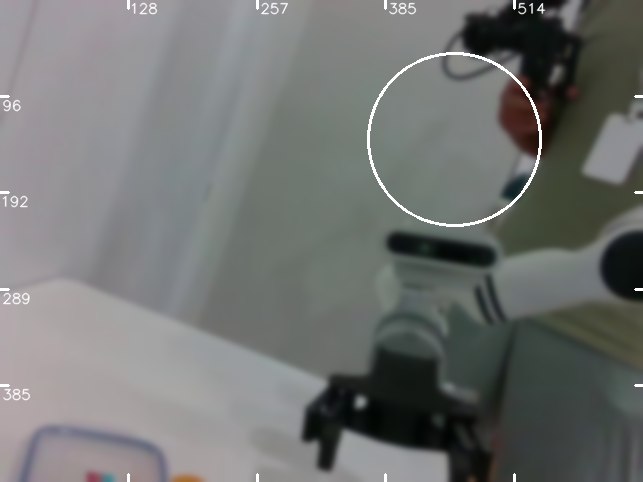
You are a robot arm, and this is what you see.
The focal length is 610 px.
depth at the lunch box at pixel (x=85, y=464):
0.477 metres
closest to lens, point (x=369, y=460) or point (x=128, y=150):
Point (x=369, y=460)
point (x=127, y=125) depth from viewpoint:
0.855 metres
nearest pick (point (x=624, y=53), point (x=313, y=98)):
Point (x=624, y=53)
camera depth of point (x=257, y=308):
1.656 metres
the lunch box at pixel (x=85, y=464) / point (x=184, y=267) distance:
0.907 metres
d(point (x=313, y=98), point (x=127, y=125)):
0.819 metres
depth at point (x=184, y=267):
1.369 metres
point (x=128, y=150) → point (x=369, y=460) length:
0.544 metres
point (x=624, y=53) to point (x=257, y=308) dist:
1.089 metres
